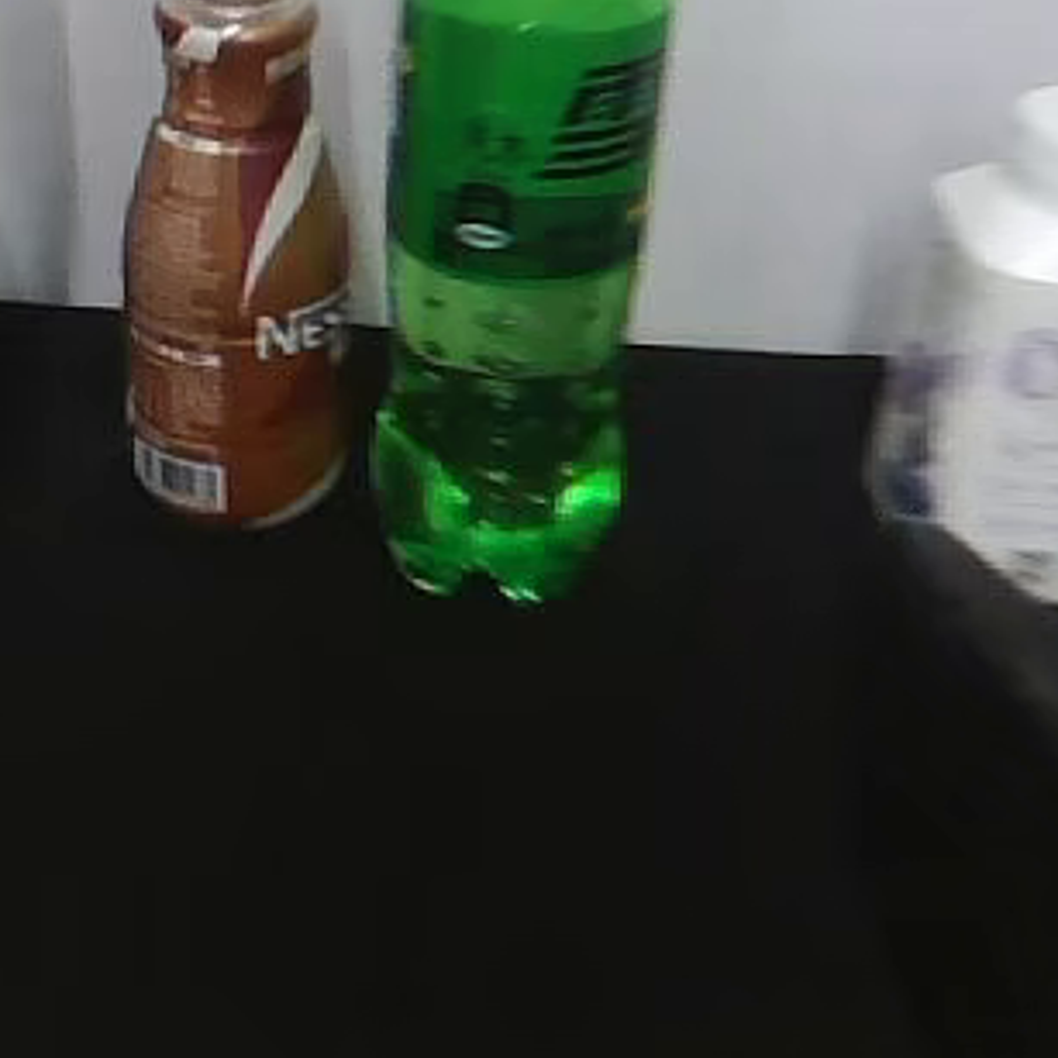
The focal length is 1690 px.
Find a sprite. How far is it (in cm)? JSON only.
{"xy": [522, 139], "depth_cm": 39.0}
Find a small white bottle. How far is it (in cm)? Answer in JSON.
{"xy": [1039, 384], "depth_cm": 45.7}
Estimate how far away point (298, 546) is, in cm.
50.5
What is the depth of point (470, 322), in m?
0.424
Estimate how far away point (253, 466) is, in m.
0.492
